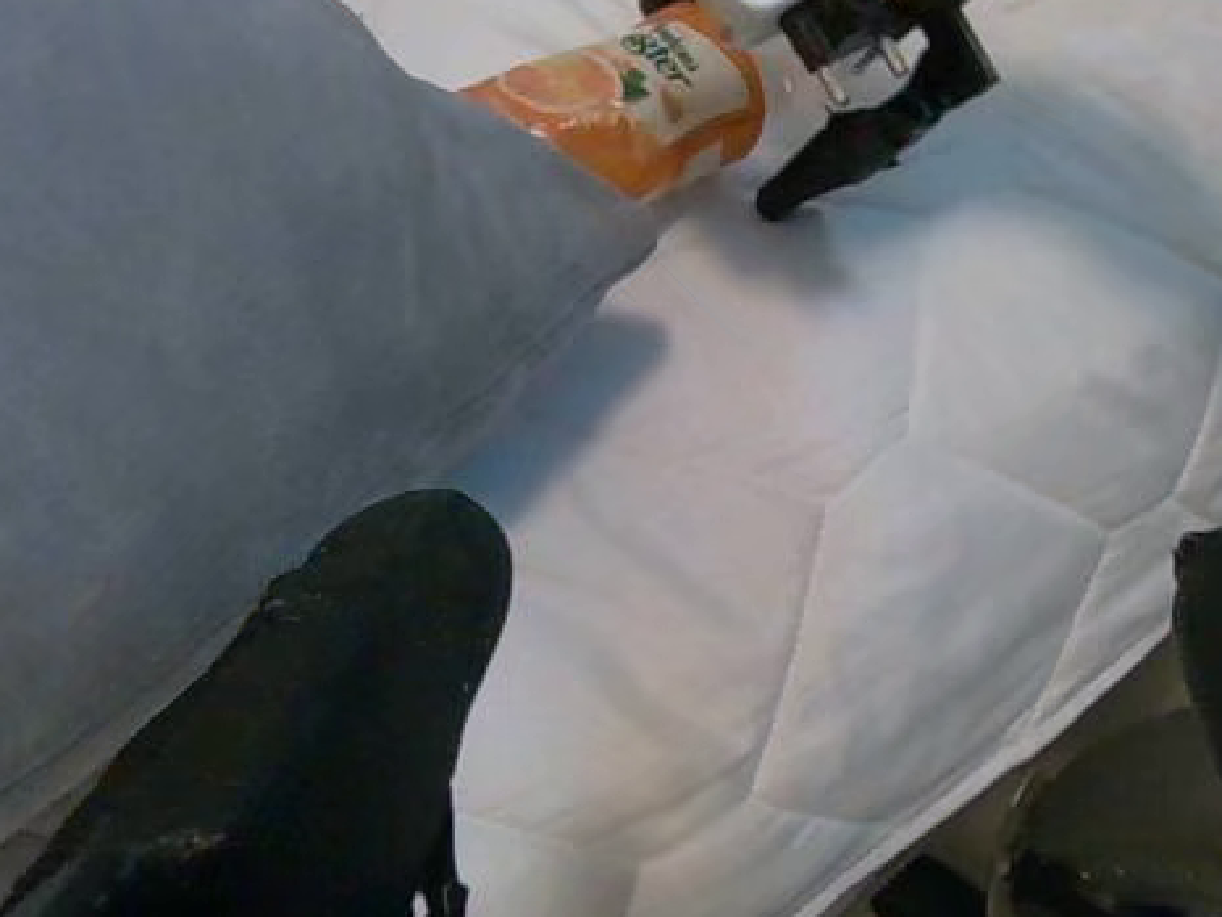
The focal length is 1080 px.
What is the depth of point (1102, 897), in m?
0.472
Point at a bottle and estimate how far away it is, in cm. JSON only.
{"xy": [626, 98], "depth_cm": 29.6}
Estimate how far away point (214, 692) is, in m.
0.068
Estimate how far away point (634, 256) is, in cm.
26.8
